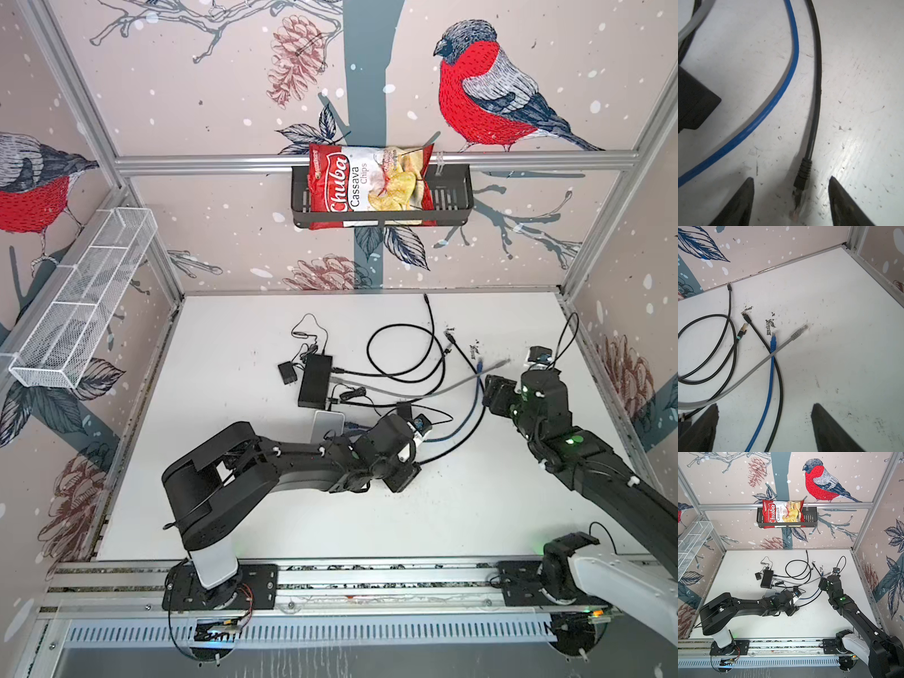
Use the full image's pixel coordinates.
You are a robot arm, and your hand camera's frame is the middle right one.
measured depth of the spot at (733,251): 391 millimeters
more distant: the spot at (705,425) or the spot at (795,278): The spot at (795,278)
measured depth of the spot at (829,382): 249 millimeters
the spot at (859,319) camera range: 312 millimeters
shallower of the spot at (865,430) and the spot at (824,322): The spot at (865,430)
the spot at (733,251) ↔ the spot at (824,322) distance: 367 millimeters
